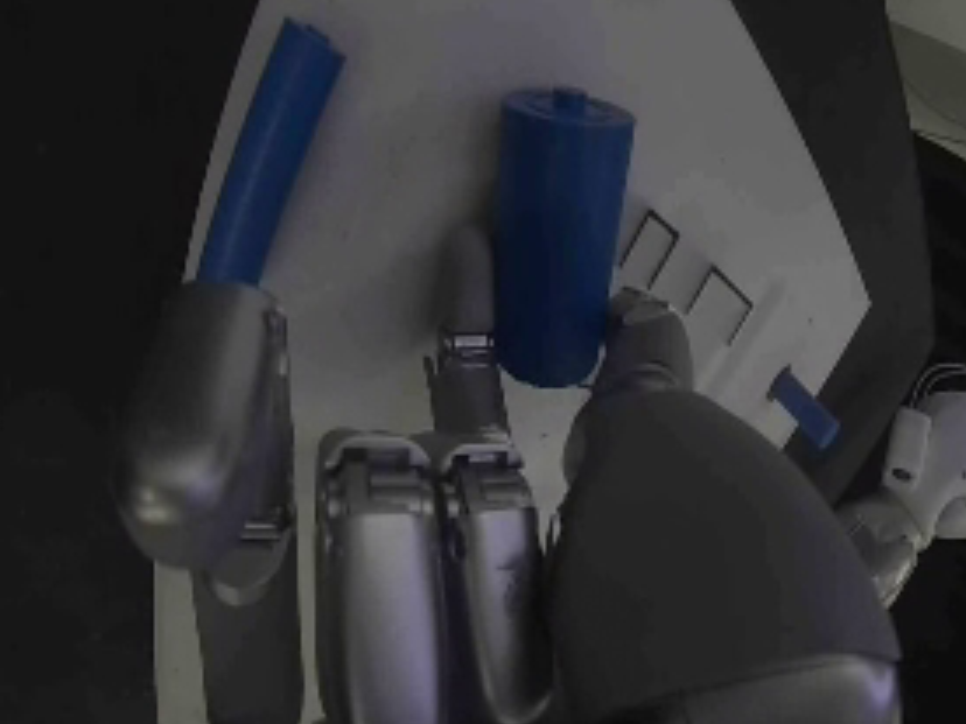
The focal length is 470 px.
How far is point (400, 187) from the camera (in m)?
0.11
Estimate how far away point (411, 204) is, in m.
0.12
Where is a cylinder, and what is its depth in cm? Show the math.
Position in the image: (547, 218)
Edge pixels: (491, 231), (617, 243)
Size in the image = sqrt((617 - 491)^2 + (243 - 231)^2) = 127 px
Physical size: about 3.1 cm
Distance from the camera = focal length * physical size / size in the image = 470 * 3.1 / 127 = 11.5 cm
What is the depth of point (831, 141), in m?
0.20
